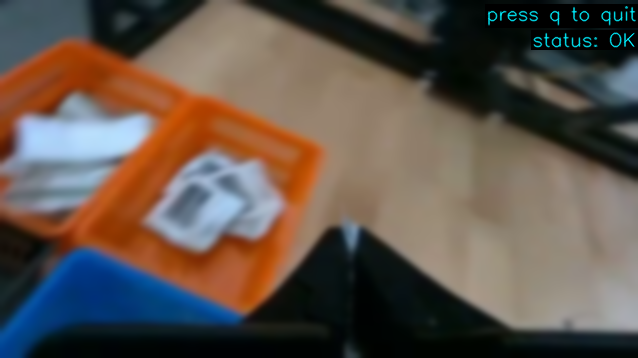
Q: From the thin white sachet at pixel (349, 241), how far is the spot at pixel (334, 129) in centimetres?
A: 33.8 centimeters.
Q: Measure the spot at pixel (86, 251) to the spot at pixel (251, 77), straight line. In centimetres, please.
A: 28.3 centimeters.
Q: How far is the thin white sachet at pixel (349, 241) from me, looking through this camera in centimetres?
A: 9.5 centimeters.
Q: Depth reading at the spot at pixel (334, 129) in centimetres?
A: 42.6 centimeters.
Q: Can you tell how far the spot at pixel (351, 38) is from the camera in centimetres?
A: 53.7 centimeters.
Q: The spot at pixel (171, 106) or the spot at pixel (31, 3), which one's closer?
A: The spot at pixel (171, 106).
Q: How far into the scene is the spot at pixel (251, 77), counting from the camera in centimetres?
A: 43.6 centimeters.
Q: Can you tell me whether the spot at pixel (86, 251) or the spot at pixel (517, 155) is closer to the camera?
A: The spot at pixel (86, 251).
